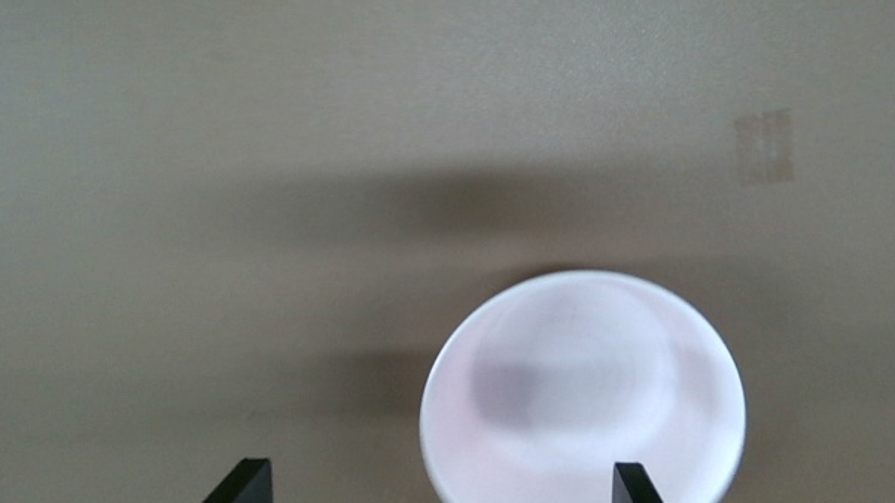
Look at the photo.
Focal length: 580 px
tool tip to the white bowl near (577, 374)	10.1 centimeters
